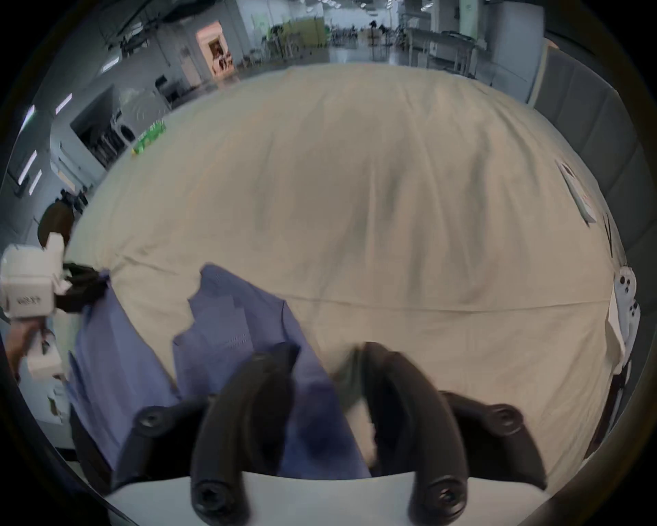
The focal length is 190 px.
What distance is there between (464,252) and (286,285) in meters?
0.13

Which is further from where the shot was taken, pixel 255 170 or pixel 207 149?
pixel 207 149

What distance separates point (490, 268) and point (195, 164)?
1.188 ft

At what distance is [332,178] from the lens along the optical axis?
0.16 metres

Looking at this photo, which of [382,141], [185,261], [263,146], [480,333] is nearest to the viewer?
[480,333]

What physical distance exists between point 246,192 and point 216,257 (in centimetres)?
6.9

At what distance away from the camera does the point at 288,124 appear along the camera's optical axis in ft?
0.71

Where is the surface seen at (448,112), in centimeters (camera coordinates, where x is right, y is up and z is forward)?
(18.7, 23.7, 20.4)

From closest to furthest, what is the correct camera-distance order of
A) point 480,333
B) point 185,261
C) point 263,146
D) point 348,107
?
1. point 480,333
2. point 185,261
3. point 263,146
4. point 348,107

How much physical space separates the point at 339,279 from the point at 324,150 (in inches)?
5.46

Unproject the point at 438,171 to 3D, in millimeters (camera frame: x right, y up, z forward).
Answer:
(106, 88, 154)

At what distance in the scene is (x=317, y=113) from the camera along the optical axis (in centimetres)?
22.1

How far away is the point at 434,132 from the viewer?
18.0 centimetres

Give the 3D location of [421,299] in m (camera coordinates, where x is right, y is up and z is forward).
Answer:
(0.059, -0.023, 0.114)

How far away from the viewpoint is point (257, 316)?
0.12m

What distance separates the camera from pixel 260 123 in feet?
0.76

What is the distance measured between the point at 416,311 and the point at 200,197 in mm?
235

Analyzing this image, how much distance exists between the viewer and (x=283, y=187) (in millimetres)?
165

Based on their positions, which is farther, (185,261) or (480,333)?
(185,261)

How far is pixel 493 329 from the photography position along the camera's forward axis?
97 millimetres

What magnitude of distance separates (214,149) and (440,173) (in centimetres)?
29.6

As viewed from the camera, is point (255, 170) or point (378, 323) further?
point (255, 170)

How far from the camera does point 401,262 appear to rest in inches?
4.92
